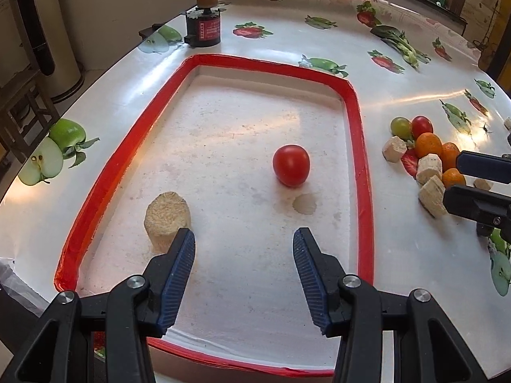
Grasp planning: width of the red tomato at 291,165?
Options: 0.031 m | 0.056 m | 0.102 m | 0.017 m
0.031 m
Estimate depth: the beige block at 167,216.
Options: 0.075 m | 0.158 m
0.158 m
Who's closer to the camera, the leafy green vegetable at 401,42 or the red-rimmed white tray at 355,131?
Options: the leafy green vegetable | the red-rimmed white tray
the red-rimmed white tray
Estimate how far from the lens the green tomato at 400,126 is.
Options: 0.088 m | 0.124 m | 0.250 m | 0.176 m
0.250 m
